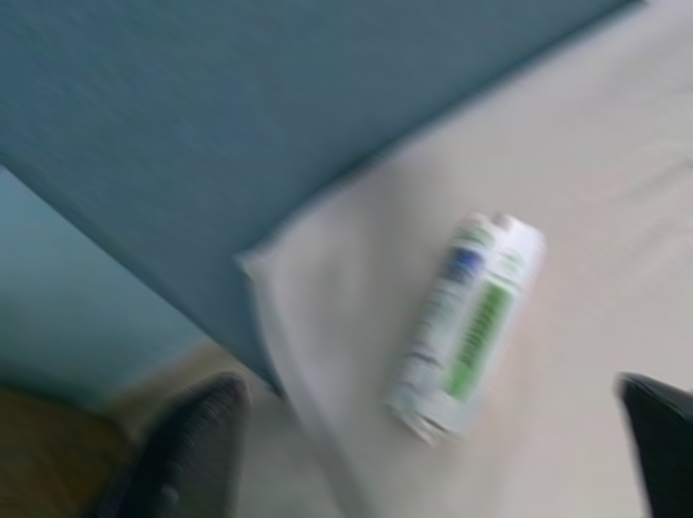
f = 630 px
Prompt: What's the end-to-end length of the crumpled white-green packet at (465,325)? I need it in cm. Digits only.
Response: 14.1

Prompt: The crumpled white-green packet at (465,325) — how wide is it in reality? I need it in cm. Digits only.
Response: 4.5

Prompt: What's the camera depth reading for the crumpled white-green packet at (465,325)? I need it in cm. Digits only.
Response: 35.1

